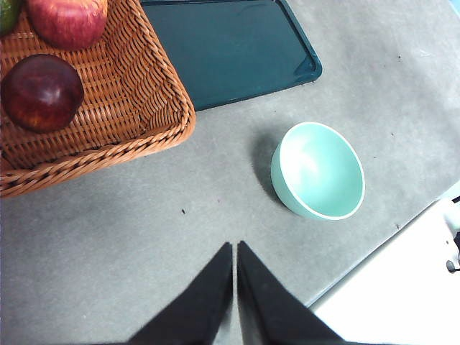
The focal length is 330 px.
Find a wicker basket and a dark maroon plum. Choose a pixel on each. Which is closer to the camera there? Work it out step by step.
Wicker basket: at (136, 123), depth ≈ 34.8 cm
Dark maroon plum: at (42, 91), depth ≈ 25.6 cm
Compare the depths: 25.6 < 34.8
Closer to the camera: dark maroon plum
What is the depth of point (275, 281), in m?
0.091
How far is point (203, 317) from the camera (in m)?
0.075
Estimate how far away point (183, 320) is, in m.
0.074
